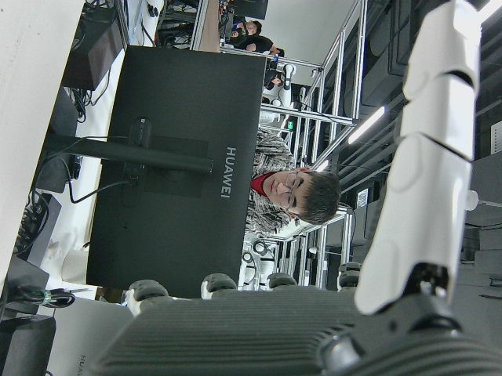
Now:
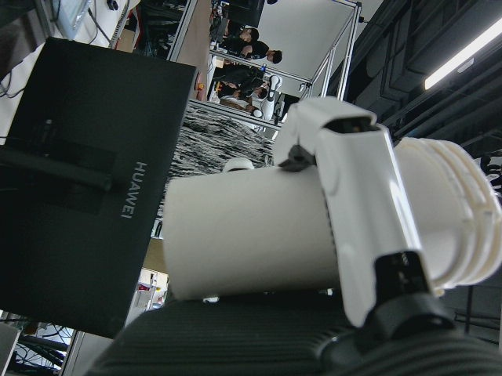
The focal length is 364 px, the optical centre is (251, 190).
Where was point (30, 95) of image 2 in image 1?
[122, 99]
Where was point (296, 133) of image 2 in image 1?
moved
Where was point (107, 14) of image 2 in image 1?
[149, 20]
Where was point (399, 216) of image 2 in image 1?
moved
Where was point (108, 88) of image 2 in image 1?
[191, 85]
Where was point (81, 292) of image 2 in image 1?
[194, 267]
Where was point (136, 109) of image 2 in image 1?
[219, 100]
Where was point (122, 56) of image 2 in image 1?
[198, 55]
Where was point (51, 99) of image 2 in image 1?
[141, 101]
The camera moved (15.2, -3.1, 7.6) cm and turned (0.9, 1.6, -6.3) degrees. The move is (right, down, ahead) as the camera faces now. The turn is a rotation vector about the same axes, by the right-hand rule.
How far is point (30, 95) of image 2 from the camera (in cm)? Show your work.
Same point in image 1: (122, 99)
Lens distortion: small
Without the rotation = (122, 99) rotated by (-0.9, -1.6, 6.3) degrees = (122, 90)
Parallax in x = 122 - 30 = 92 px
Pixels from centre = 122 - 251 = -129 px
Depth = (focal length * move right - pixels from centre * move ahead) / parallax = (364 * 15.2 - (-129) * 7.6) / 92 = (5532.8 - (-980.4)) / 92 = 6513.2 / 92 = 70.8 cm
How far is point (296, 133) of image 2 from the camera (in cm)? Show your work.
Same point in image 1: it moved, so can't triangulate
Depth by eye ~ 12.0 cm
